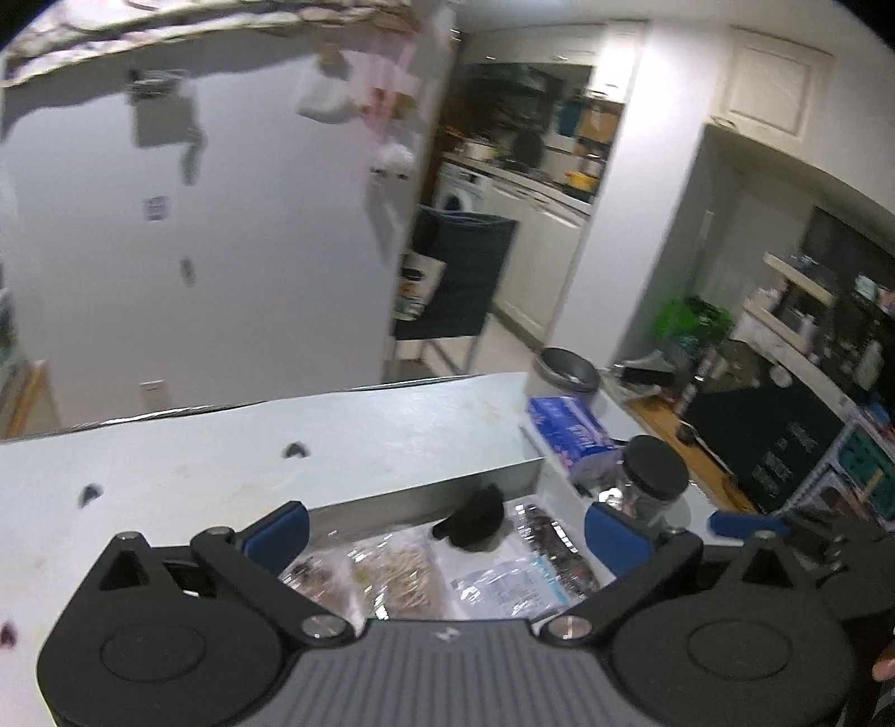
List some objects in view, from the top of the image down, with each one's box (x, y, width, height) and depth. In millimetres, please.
- white washing machine: [434, 163, 57, 49], 2631 mm
- white kitchen cabinet: [482, 182, 105, 159], 2107 mm
- dark fabric chair: [392, 206, 126, 168], 1261 mm
- blue tissue pack: [527, 396, 94, 88], 484 mm
- clear jar with black lid: [599, 435, 90, 90], 437 mm
- white open box: [299, 459, 315, 161], 367 mm
- black plush object: [432, 484, 73, 65], 394 mm
- clear plastic bag: [511, 503, 89, 99], 411 mm
- clear plastic bag: [348, 531, 94, 89], 341 mm
- clear plastic bag: [280, 553, 70, 65], 325 mm
- clear plastic bag: [453, 556, 117, 66], 375 mm

